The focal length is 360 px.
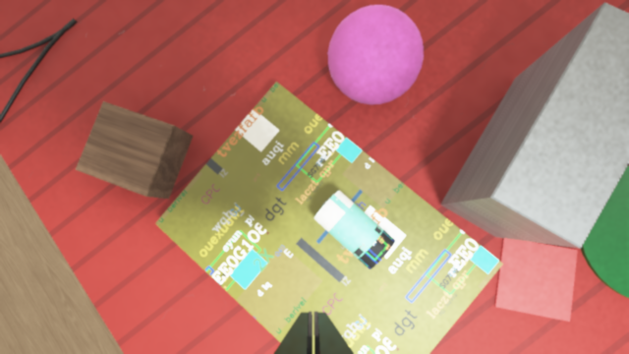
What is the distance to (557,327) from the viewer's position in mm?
253

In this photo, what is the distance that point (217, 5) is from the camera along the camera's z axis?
1.011 ft

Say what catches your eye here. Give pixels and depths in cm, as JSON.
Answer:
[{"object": "box", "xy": [553, 141], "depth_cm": 17.2}, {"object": "book", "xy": [299, 260], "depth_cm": 25.3}, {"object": "ball", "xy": [375, 54], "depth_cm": 22.3}, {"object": "battery", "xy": [355, 229], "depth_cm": 22.6}, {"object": "tile", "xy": [536, 278], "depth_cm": 25.5}, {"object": "block", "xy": [135, 151], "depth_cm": 26.4}]

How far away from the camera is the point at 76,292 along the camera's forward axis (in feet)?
3.554

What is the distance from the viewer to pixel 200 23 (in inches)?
12.12

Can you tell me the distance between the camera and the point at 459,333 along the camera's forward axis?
259 millimetres

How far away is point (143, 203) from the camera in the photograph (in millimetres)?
294

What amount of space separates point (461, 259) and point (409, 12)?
0.197m

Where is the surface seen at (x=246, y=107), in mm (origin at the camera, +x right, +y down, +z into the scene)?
(-57, -57, 295)

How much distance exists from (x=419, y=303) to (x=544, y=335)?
0.320ft

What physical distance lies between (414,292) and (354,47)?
0.167 metres

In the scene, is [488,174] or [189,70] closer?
[488,174]

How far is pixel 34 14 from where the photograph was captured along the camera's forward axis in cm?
32.5

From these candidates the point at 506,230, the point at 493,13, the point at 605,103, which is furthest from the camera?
the point at 493,13

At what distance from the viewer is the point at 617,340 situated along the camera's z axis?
24.8 cm

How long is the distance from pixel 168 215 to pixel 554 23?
0.332 meters

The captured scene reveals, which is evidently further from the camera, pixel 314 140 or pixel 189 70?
pixel 189 70

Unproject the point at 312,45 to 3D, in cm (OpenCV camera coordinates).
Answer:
(-0.2, -10.9, 29.5)
